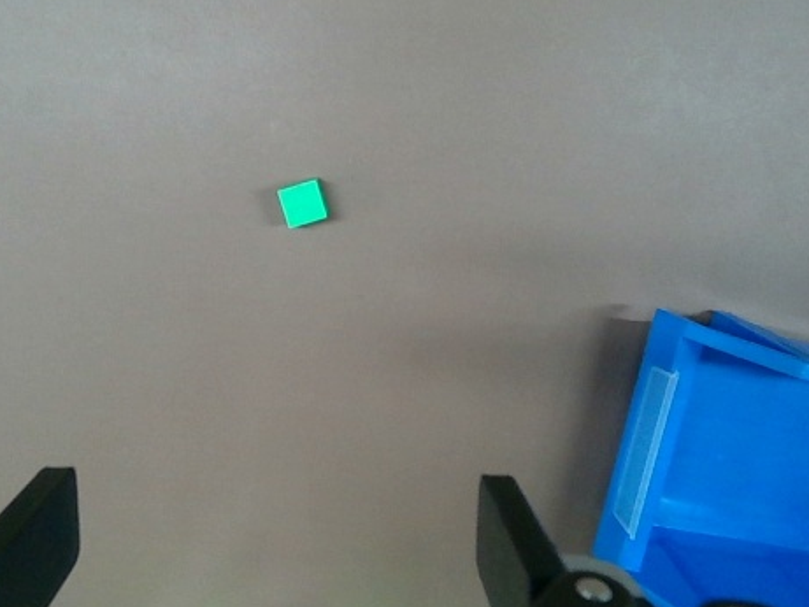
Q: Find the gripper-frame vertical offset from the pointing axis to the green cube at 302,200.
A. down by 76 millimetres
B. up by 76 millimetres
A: B.
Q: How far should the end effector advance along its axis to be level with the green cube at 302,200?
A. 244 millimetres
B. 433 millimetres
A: B.
